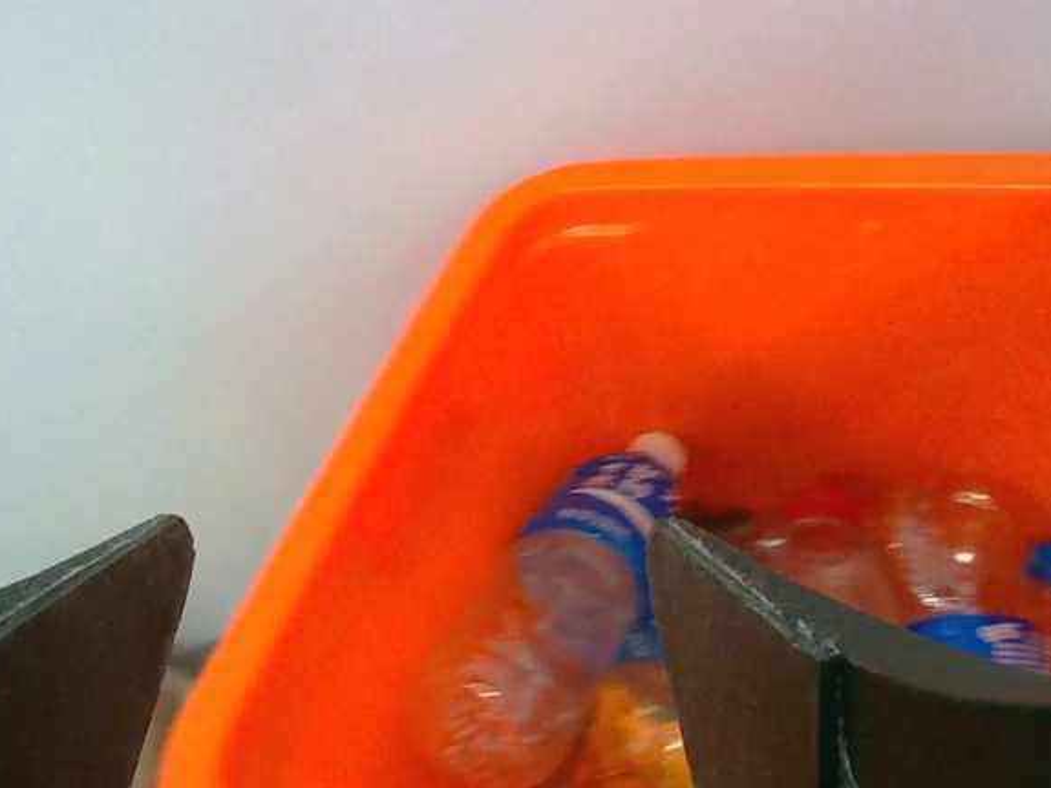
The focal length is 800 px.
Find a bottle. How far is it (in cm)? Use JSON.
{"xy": [518, 666], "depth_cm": 29.6}
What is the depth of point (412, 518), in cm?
29.4
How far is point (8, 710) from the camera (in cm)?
9.0
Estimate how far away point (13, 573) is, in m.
0.46
